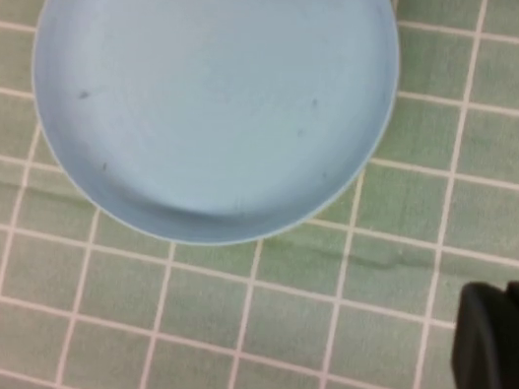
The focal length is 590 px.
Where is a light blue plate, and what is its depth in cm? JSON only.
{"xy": [216, 60], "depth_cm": 37.1}
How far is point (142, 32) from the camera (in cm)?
37.7
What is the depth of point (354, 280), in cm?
36.1
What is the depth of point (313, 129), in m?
0.356
